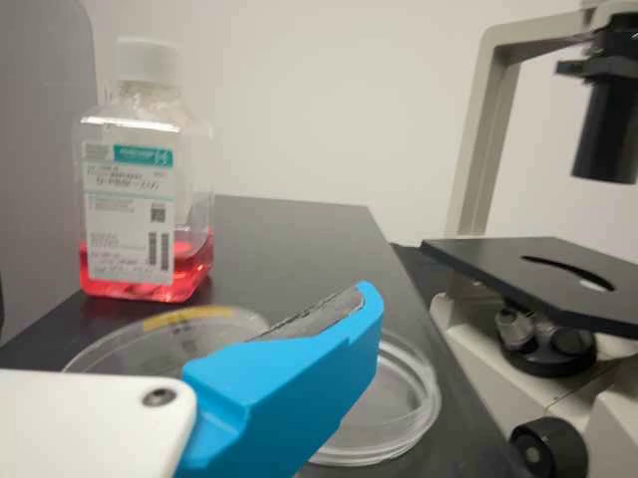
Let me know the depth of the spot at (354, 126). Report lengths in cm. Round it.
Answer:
Around 107 centimetres
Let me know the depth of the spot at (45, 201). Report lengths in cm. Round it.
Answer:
Around 29 centimetres
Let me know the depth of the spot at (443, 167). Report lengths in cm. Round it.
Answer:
Around 109 centimetres
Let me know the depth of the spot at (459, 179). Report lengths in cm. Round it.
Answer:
Around 47 centimetres
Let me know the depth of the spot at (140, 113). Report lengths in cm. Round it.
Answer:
Around 27 centimetres
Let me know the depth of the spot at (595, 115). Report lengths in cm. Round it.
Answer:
Around 33 centimetres
